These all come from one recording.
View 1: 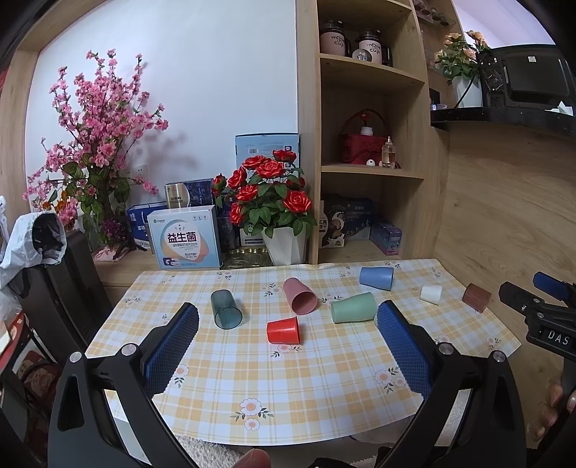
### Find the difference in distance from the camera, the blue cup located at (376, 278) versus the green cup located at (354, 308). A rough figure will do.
0.15 m

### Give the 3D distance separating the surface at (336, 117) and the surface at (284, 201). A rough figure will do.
0.57 m

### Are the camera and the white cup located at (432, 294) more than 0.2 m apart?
yes

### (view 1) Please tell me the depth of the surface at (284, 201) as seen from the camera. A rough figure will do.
0.63 m

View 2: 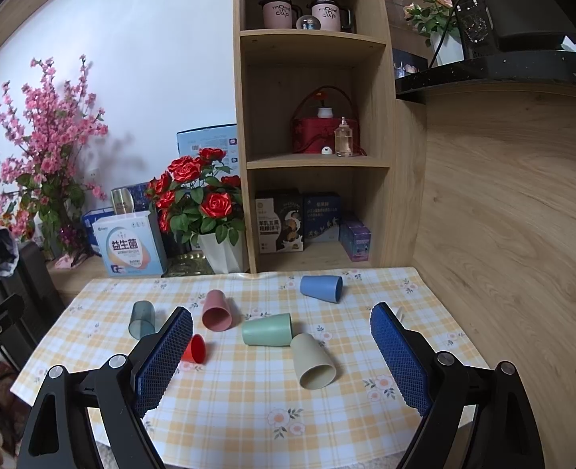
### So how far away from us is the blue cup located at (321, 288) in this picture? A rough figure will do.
0.63 m

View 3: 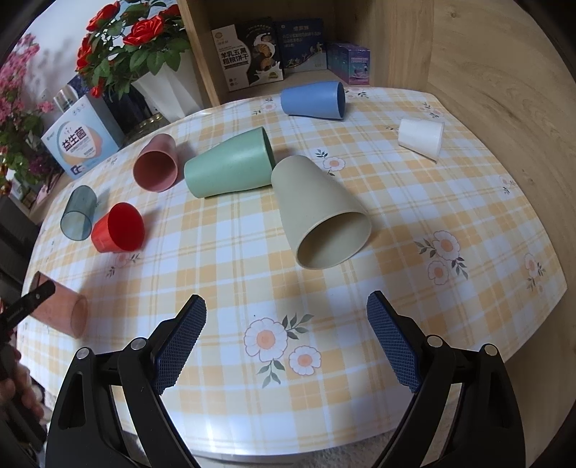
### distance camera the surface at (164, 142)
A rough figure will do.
0.29 m

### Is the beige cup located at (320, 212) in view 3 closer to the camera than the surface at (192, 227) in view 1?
yes

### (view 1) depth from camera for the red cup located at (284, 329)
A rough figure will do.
0.45 m

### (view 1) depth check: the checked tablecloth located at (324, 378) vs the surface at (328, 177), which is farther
the surface at (328, 177)

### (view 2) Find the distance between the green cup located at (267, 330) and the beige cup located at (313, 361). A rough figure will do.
0.13 m

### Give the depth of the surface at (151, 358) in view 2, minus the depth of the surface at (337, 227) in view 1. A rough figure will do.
-0.90 m

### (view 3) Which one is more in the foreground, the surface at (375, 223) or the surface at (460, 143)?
the surface at (375, 223)

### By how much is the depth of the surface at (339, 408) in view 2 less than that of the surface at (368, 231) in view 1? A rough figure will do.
0.71 m

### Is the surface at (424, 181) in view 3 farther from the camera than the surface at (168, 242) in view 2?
no

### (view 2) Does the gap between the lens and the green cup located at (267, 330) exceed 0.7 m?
no

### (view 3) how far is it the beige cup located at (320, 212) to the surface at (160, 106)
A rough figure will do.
0.50 m

